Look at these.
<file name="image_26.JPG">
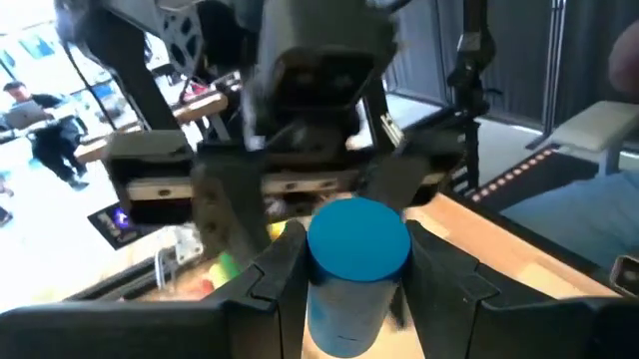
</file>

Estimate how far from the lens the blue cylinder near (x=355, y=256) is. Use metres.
0.087

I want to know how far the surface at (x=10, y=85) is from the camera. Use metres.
2.926

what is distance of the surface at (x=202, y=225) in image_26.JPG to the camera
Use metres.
0.157

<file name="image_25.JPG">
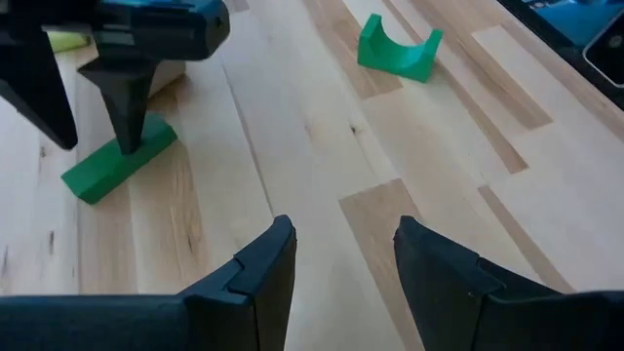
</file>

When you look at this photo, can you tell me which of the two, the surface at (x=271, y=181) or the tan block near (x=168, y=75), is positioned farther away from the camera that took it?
tan block near (x=168, y=75)

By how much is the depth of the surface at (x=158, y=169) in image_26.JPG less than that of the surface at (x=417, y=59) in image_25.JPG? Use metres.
0.106

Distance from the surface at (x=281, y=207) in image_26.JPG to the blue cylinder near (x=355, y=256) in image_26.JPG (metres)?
0.103

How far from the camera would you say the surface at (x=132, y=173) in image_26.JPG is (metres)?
0.137

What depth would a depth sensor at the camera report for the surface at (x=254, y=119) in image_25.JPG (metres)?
0.243

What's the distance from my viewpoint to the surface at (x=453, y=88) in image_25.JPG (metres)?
0.253

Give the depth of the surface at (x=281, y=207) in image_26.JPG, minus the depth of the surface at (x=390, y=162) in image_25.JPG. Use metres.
-0.036

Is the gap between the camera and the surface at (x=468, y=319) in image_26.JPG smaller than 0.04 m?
No.

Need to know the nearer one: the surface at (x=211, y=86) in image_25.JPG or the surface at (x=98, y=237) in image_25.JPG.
surface at (x=98, y=237) in image_25.JPG

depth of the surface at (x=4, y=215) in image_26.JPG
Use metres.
3.185

